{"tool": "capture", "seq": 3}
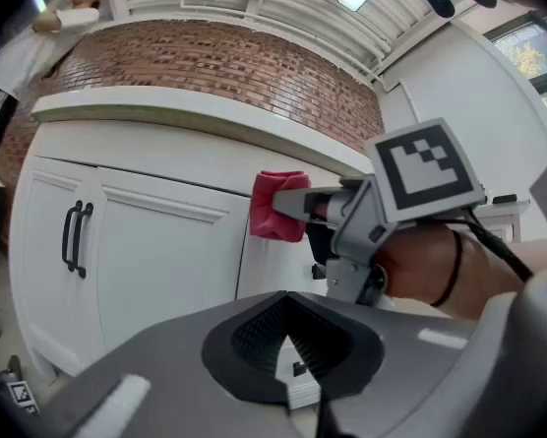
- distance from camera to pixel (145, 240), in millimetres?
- Measured from the camera, pixel (145, 240) is 188 millimeters away.
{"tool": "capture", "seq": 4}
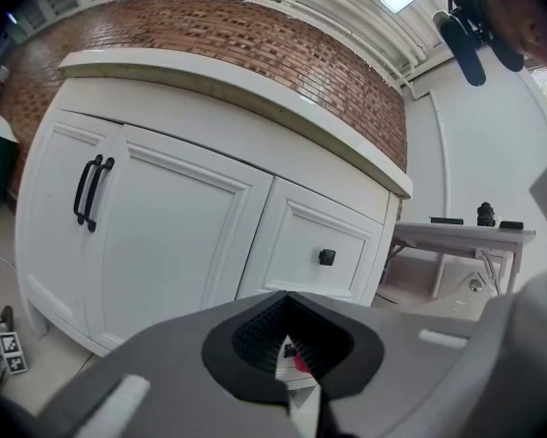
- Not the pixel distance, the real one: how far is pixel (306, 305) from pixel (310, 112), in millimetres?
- The straight-line distance between pixel (306, 305) and pixel (310, 112) is 267 millimeters.
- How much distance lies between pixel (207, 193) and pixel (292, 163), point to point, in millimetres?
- A straight line from pixel (207, 193) to pixel (292, 163) would be 150 millimeters long.
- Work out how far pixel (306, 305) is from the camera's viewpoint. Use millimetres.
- The camera sees pixel (306, 305) at a depth of 82 millimeters.
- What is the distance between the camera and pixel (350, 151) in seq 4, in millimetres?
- From where the picture was taken, pixel (350, 151) in seq 4 is about 246 millimeters away.
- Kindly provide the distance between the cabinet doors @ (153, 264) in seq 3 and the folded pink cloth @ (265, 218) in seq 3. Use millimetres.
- The estimated distance from the folded pink cloth @ (265, 218) in seq 3 to the cabinet doors @ (153, 264) in seq 3 is 185 millimeters.
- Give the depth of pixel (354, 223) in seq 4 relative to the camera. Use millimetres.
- Seen from the camera, pixel (354, 223) in seq 4 lies at a depth of 288 millimeters.
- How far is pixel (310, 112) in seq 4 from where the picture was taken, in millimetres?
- The camera sees pixel (310, 112) in seq 4 at a depth of 211 millimeters.
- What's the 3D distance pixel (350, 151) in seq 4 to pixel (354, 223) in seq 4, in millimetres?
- The real-world distance between pixel (350, 151) in seq 4 and pixel (354, 223) in seq 4 is approximately 149 millimeters.
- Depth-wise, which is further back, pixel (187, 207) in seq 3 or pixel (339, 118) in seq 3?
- From the camera's viewpoint, the farther of pixel (187, 207) in seq 3 and pixel (339, 118) in seq 3 is pixel (339, 118) in seq 3.
